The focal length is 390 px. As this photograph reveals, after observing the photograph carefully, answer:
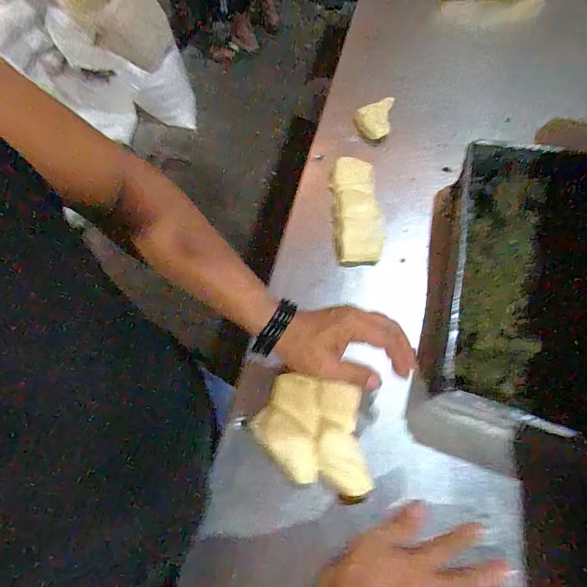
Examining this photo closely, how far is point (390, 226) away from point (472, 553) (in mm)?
371

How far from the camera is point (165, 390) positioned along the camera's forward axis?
15.07 inches

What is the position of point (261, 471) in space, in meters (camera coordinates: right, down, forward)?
(-0.034, 0.185, 0.409)

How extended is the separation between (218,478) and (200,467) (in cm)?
2.4

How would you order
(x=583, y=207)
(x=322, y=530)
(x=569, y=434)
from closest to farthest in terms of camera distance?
(x=569, y=434) → (x=322, y=530) → (x=583, y=207)

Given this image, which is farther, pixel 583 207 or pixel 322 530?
pixel 583 207

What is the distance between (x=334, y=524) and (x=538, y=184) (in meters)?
0.46

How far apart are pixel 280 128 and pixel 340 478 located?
1.194 ft

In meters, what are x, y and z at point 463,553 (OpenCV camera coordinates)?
(0.153, 0.233, 0.351)

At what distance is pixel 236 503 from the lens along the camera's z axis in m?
0.40

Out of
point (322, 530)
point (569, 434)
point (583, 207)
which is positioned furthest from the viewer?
point (583, 207)

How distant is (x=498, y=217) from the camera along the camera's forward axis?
499 mm

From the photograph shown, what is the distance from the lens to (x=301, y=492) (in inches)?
15.77

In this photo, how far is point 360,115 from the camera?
614 mm

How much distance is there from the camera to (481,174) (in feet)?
1.74

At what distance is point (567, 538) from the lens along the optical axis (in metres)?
0.36

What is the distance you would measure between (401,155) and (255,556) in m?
0.55

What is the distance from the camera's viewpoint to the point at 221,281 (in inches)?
14.59

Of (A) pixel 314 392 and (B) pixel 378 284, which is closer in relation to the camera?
(A) pixel 314 392

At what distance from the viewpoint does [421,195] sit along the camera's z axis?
560mm

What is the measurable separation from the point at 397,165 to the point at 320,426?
396 mm

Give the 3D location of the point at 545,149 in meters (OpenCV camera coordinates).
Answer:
(0.323, -0.185, 0.498)

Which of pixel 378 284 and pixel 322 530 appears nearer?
pixel 322 530
